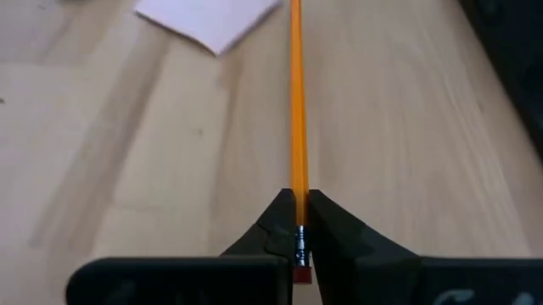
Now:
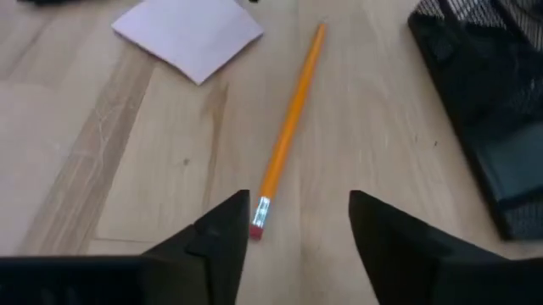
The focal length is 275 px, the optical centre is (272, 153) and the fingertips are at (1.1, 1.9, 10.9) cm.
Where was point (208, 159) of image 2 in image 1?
[222, 130]
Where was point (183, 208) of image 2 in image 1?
[196, 179]
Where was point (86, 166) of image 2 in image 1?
[108, 137]
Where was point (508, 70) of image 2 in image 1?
out of view
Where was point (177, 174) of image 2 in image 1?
[191, 144]
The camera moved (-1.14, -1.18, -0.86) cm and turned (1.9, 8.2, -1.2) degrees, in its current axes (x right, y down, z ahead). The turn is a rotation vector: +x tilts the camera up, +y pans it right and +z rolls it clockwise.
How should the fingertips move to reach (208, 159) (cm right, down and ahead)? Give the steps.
Match in image 1: (222, 130)
Lens distortion: small
With the camera's turn undone = (222, 130) rotated by (-1.9, -8.2, 1.2) degrees = (181, 137)
Disparity in x = 181 - 208 = -27 px
Pixels from centre = 181 - 272 = -91 px
Depth = (focal length * move right - pixels from centre * move ahead) / disparity = (275 * (-1.14) - (-91) * (-0.86)) / (-27) = (-313.5 - 78.26) / (-27) = -391.76 / (-27) = 14.5 cm
Right of the camera = (x - centre x) * depth / focal length = (208 - 272) * 14.5 / 275 = -3.4 cm
Down from the camera = (y - centre y) * depth / focal length = (159 - 153) * 14.5 / 275 = 0.3 cm
Offset = (right, down, depth) - fingertips = (-3.4, 0.3, 14.5) - (1.1, 1.9, 10.9) = (-4.5, -1.6, 3.6) cm
Is that point where the fingertips would close? no
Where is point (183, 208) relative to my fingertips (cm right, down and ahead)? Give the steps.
Match in image 1: (196, 179)
Lens distortion: small
With the camera's turn undone = (196, 179) rotated by (-1.9, -8.2, 1.2) degrees = (151, 188)
Disparity in x = 151 - 183 = -32 px
Pixels from centre = 151 - 272 = -121 px
Depth = (focal length * move right - pixels from centre * move ahead) / disparity = (275 * (-1.14) - (-121) * (-0.86)) / (-32) = (-313.5 - 104.06) / (-32) = -417.56 / (-32) = 13.0 cm
Right of the camera = (x - centre x) * depth / focal length = (183 - 272) * 13.0 / 275 = -4.2 cm
Down from the camera = (y - centre y) * depth / focal length = (208 - 153) * 13.0 / 275 = 2.6 cm
Offset = (right, down, depth) - fingertips = (-4.2, 2.6, 13.0) - (1.1, 1.9, 10.9) = (-5.3, 0.7, 2.1) cm
Is that point where the fingertips would close? no
